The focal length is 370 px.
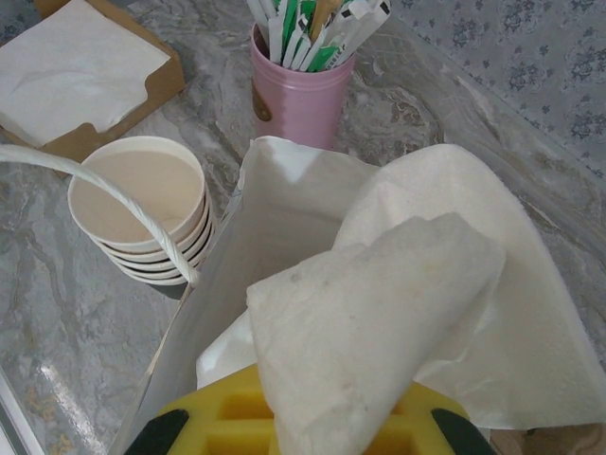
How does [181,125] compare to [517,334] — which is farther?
[181,125]

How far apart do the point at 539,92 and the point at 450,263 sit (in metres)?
0.618

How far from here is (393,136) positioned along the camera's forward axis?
52.3 cm

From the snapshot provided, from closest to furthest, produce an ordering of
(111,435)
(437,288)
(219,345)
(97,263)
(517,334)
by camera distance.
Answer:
(437,288) → (517,334) → (219,345) → (111,435) → (97,263)

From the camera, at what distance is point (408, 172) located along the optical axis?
0.329ft

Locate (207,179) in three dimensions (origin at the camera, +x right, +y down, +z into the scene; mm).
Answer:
(-121, -60, 463)

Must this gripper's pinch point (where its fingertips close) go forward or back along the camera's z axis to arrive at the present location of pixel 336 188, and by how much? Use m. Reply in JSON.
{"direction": "forward", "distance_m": 0.092}

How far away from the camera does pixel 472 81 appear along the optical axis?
59.2 cm

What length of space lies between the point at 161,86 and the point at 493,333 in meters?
0.497

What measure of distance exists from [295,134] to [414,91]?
252 mm

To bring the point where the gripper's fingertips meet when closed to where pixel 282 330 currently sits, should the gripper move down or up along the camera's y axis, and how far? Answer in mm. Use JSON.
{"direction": "up", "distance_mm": 19}

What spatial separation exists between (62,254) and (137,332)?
12.5 cm

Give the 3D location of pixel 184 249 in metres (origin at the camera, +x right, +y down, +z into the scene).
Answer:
(-0.085, 0.015, 0.260)

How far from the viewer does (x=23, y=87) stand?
0.452 meters

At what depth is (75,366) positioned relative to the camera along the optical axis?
0.358 meters

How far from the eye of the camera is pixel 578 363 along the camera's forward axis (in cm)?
8.1

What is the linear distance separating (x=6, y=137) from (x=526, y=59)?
0.712 metres

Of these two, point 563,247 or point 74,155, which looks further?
point 563,247

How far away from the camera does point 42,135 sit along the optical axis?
42.9cm

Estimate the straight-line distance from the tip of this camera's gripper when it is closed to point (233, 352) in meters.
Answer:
0.028

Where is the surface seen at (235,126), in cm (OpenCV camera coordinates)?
(-9.4, -13.8, 50.2)

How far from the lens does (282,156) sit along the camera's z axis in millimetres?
175

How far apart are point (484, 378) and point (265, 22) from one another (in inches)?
14.45

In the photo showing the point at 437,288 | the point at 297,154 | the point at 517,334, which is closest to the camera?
the point at 437,288

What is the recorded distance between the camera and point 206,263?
0.500 feet

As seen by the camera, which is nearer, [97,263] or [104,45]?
[97,263]

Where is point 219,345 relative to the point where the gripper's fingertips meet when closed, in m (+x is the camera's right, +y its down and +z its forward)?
(-0.028, 0.001, 0.023)
